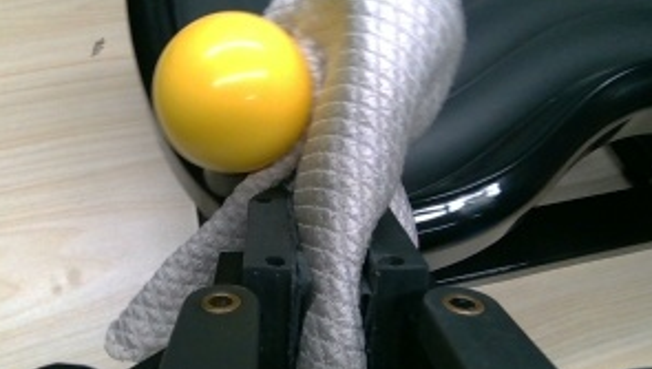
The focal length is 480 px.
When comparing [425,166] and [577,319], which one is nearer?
[425,166]

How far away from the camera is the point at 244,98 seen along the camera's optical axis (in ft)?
0.29

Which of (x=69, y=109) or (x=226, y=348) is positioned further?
(x=69, y=109)

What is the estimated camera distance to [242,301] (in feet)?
0.23

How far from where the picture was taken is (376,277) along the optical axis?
0.265 ft

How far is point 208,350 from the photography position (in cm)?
6.0

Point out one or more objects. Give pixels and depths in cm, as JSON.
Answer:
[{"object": "glossy yellow ball knob", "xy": [233, 91], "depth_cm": 8.8}]

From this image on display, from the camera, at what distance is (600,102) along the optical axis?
140 mm

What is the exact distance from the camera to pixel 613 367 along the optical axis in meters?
0.22

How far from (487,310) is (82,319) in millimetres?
179

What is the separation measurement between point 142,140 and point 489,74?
0.582ft

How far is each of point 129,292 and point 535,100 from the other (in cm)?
17.3

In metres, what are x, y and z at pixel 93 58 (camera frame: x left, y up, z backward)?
(0.138, 0.075, -0.272)

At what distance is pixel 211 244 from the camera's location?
109 millimetres

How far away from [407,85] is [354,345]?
0.158 feet

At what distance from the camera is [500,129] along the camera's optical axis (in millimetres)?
132

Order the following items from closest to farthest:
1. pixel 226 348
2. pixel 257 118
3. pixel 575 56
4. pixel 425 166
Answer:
pixel 226 348
pixel 257 118
pixel 425 166
pixel 575 56

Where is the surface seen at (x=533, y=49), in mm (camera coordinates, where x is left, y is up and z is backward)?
(-61, 40, -152)
